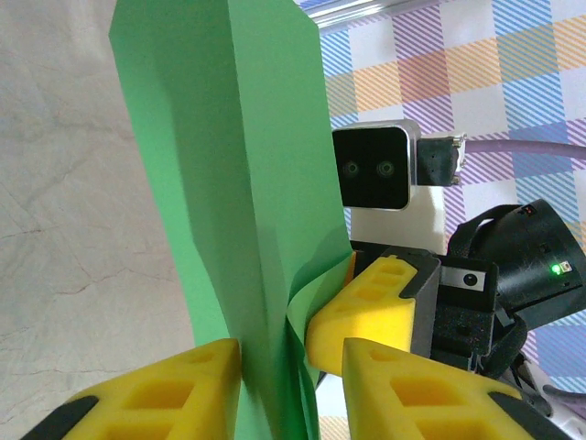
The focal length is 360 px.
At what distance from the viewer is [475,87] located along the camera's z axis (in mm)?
663

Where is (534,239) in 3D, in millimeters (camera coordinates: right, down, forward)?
(148, 11, 214)

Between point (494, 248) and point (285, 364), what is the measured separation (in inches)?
7.49

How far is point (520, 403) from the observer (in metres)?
0.060

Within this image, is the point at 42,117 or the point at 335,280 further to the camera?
the point at 42,117

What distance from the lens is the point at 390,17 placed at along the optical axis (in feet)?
2.324

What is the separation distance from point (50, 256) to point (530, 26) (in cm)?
80.8

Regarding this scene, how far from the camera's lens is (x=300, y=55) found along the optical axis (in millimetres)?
93

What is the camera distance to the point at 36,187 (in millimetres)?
242

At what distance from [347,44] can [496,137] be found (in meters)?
0.343

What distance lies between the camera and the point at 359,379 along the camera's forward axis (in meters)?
0.073

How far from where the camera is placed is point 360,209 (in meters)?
0.197

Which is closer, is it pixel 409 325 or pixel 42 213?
pixel 409 325

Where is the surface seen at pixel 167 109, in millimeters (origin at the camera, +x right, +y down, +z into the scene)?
(-32, -30, 96)

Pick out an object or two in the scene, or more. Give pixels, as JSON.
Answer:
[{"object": "paper", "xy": [229, 137]}]

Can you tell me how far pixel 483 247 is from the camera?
0.228 metres

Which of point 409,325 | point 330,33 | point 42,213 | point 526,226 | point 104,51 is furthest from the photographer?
point 330,33

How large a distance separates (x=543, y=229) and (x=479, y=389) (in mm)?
192
